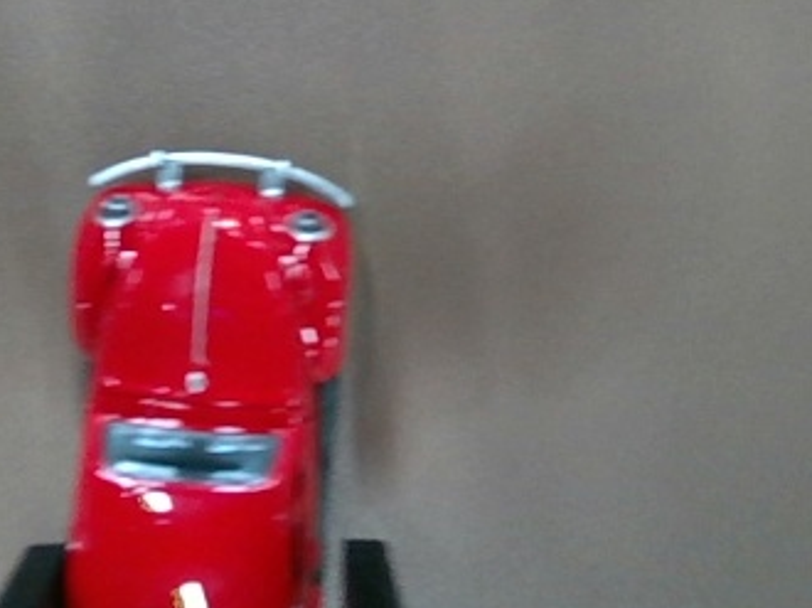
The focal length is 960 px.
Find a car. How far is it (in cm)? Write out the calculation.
Location: (210, 264)
Endpoints: (82, 459), (325, 477)
Span in the image = √((325 − 82)² + (477 − 459)²) = 244 px
True span ≈ 3.8 cm
Depth = focal length × true span ÷ span in the image = 960 × 3.8 ÷ 244 = 15.0 cm
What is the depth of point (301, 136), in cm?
16.6
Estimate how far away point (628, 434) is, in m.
0.172
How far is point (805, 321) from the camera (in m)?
0.167
